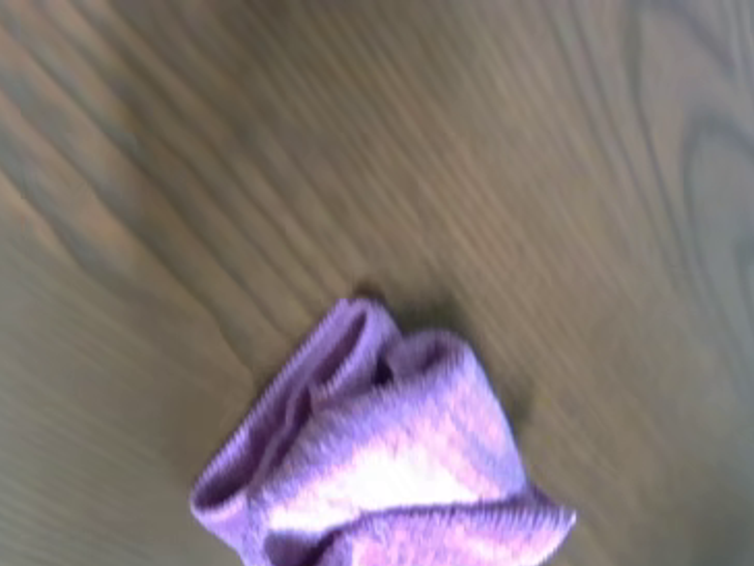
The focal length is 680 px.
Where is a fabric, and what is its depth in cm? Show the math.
Location: (361, 488)
Edge pixels: (244, 563), (494, 397)
Size in pixels = √((494 − 244)² + (563 − 397)²) = 300 px
Real size ≈ 11.8 cm
Depth = focal length × real size ÷ size in pixels = 680 × 11.8 ÷ 300 = 26.7 cm
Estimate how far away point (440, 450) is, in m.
0.26
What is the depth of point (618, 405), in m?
0.40
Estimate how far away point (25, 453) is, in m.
0.23
